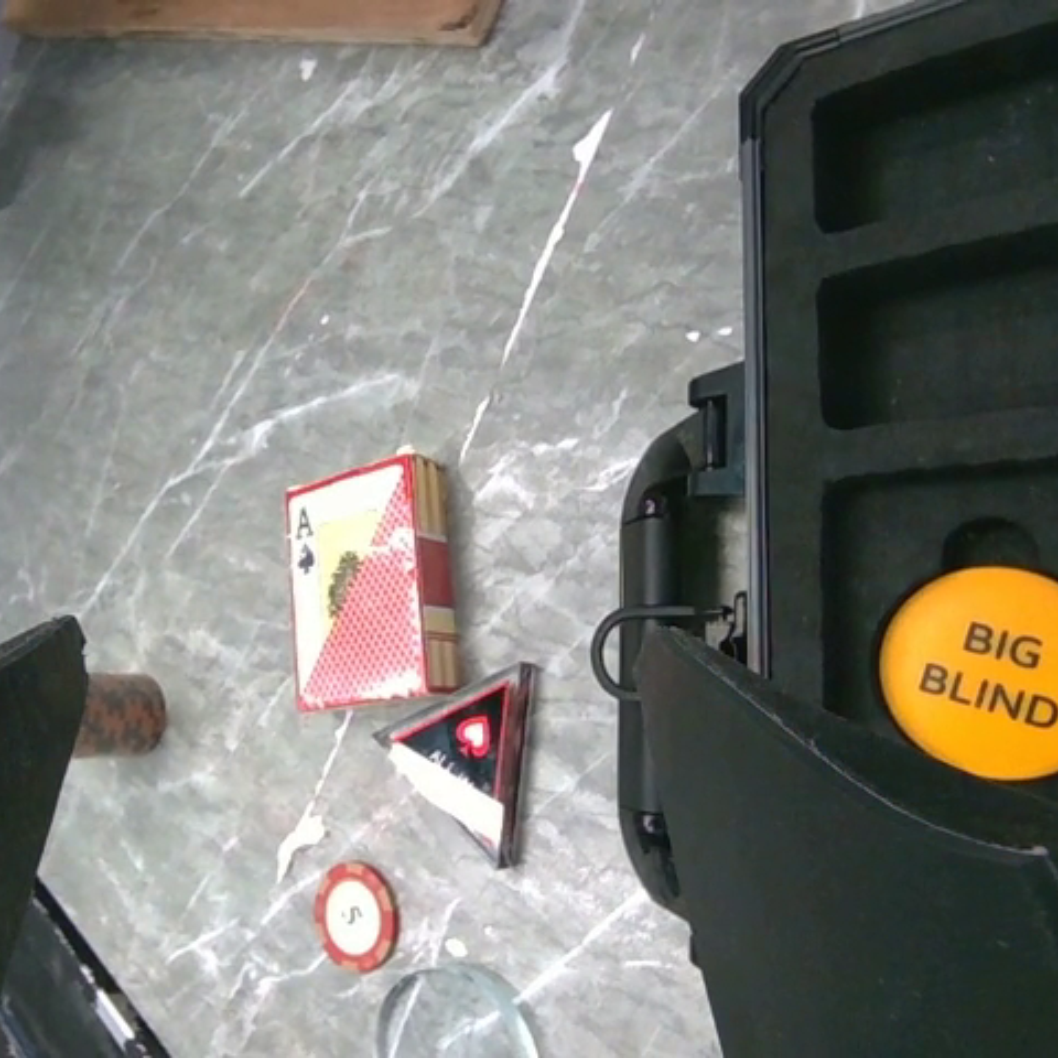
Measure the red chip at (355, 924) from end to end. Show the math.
Actual span ≈ 4.0 cm
Edges: (355, 862), (355, 970)
Span in the image = 970 - 862 = 108 px
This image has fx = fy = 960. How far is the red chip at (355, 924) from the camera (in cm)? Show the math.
Depth = focal length · actual span / span in the image = 960 · 4.0 / 108 = 35.6 cm
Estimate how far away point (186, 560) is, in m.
0.46
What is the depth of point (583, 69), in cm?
36.3
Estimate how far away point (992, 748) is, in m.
0.22
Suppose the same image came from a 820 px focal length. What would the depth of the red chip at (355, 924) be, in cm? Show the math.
Depth = focal length · actual span / span in the image = 820 · 4.0 / 108 = 30.4 cm
